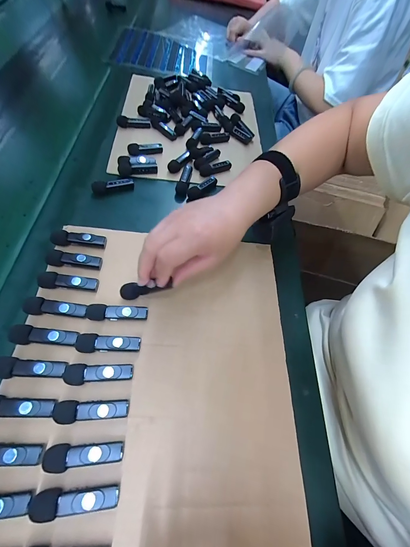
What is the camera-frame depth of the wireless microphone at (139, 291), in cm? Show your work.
Opposite edges: (119, 292), (172, 287)
True span parallel to the image plane ~ 6.1 cm
Apparent span = sqrt((172 - 119)**2 + (292 - 287)**2) = 53 px
Focal length ~ 240 px
Distance = focal length * true span / apparent span = 240 * 6.1 / 53 = 27.6 cm
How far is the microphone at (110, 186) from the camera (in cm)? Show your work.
Opposite edges: (91, 189), (134, 185)
True span parallel to the image plane ~ 7.1 cm
Apparent span = sqrt((134 - 91)**2 + (189 - 185)**2) = 43 px
Distance = focal length * true span / apparent span = 240 * 7.1 / 43 = 39.6 cm
